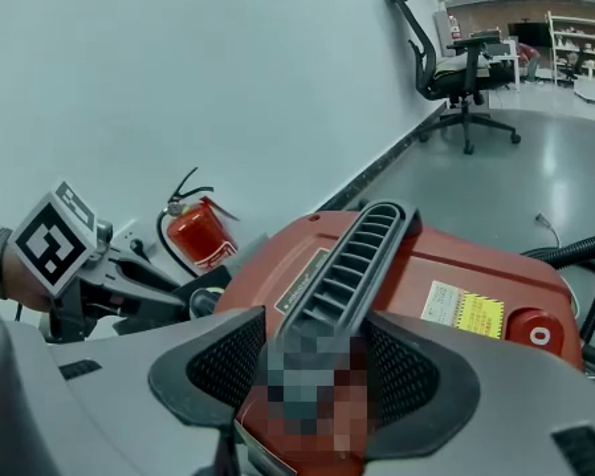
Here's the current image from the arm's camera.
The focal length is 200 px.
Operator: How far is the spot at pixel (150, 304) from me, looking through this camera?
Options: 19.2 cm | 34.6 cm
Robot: 19.2 cm
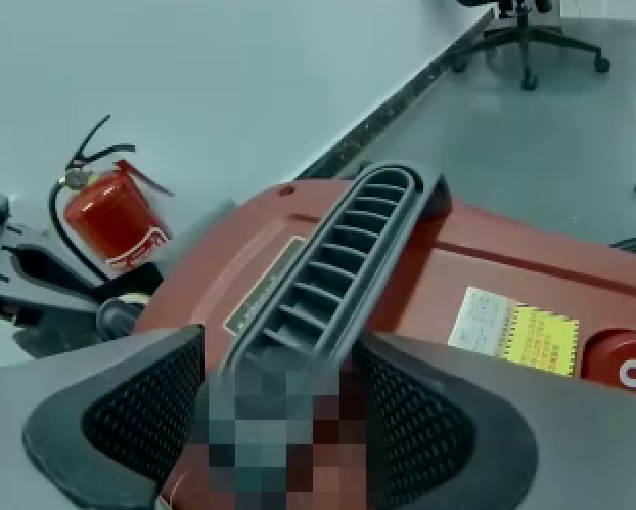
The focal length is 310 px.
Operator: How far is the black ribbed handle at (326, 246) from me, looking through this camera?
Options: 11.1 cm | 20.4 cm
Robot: 11.1 cm
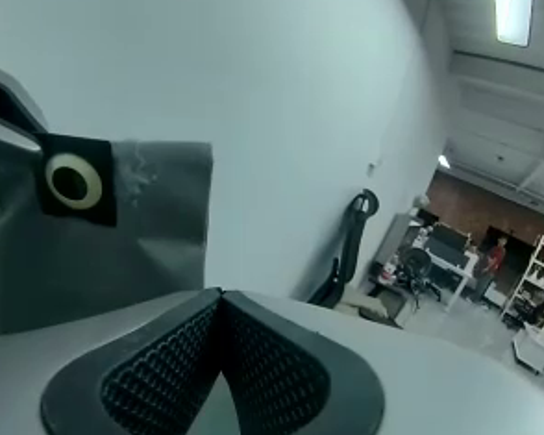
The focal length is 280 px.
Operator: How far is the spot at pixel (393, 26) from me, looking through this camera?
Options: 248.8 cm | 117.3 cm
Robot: 117.3 cm
